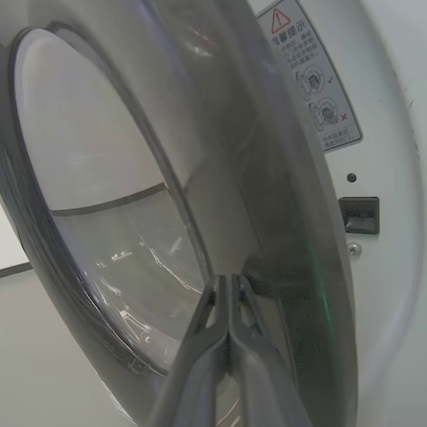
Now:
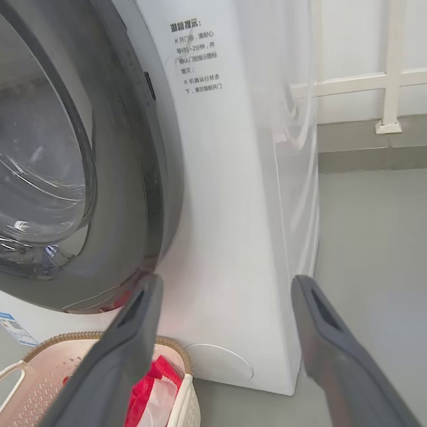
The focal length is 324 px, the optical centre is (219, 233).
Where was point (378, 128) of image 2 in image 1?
out of view
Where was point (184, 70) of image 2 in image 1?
out of view
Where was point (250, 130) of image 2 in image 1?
out of view
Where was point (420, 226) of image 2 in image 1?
out of view
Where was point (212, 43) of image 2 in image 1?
out of view
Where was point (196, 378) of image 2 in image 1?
out of view
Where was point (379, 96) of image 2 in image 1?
out of view
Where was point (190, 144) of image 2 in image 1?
out of view
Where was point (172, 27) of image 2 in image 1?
out of view
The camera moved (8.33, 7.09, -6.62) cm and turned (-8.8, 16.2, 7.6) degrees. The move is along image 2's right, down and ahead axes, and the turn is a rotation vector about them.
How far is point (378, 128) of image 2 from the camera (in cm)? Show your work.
Same point in image 1: out of view, so can't triangulate
Depth by eye: about 86.1 cm
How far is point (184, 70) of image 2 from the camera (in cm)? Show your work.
Same point in image 1: out of view, so can't triangulate
Depth by eye: about 21.8 cm
